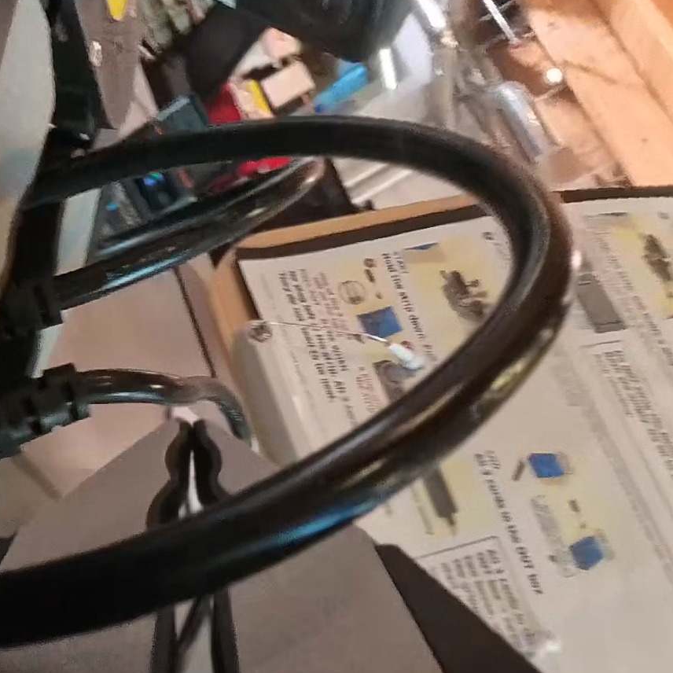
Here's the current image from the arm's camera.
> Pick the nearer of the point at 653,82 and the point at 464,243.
The point at 464,243, by the look of it.
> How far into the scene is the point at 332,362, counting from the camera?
About 14.2 inches from the camera.
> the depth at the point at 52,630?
Its depth is about 2.4 inches.
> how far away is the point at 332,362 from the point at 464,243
Somewhere around 4.9 inches.
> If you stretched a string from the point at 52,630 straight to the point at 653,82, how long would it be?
About 236.1 inches.
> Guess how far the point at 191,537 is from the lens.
It's roughly 2.5 inches from the lens.
